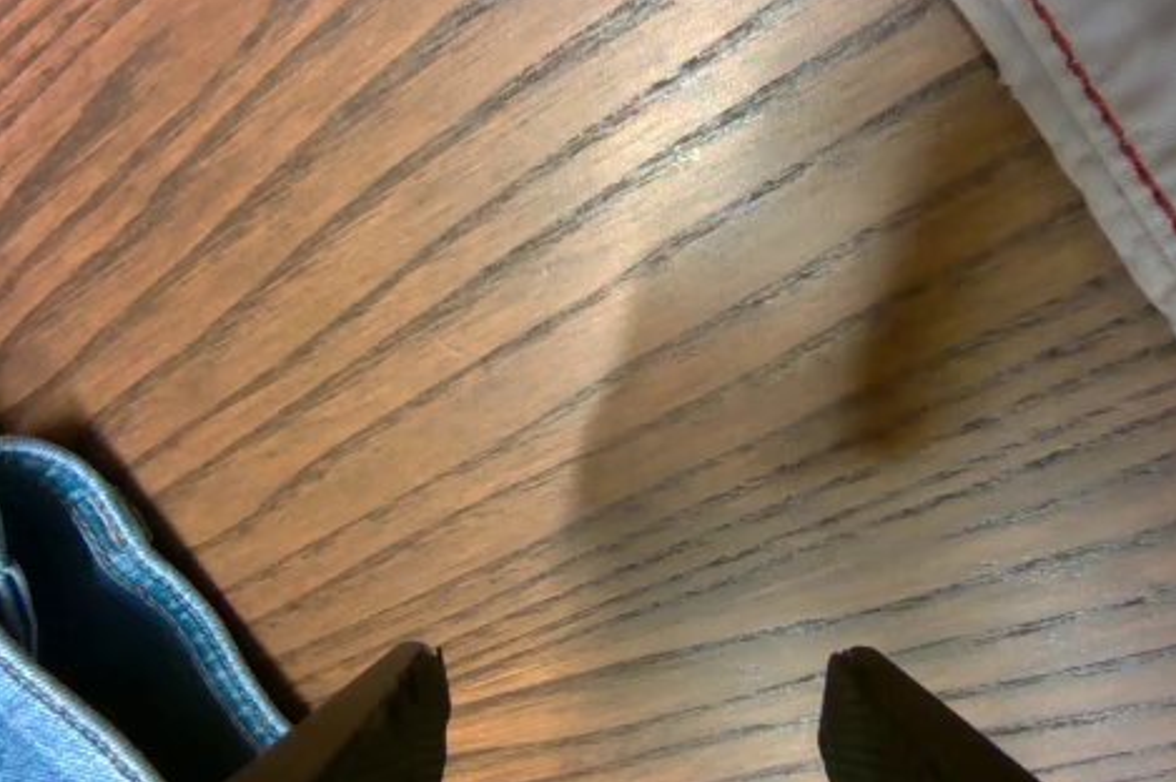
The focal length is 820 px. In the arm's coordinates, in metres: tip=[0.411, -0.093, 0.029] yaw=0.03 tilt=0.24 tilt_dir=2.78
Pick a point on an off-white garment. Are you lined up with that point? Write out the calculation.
Off-white garment: pixel (1172, 46)
Where the gripper would land: (683, 538)
Offset right in the picture ≈ 0.052 m
Offset up in the picture ≈ 0.070 m
Picture right, in the arm's axes = (cos(yaw), sin(yaw)) = (cos(0.03), sin(0.03)) = (1.000, 0.030)
Picture up, in the arm's axes = (-sin(yaw), cos(yaw)) = (-0.030, 1.000)
Move = offset right · picture right + offset up · picture up = 0.052 · (1.000, 0.030) + 0.070 · (-0.030, 1.000) = (0.050, 0.072) m
New position = tip + move = (0.411, -0.093) + (0.050, 0.072) = (0.461, -0.021) m
Distance to move = √(0.050² + 0.072²) = 0.088 m
Lined up (within 0.02 m)? 0.088 ≥ 0.02, so no
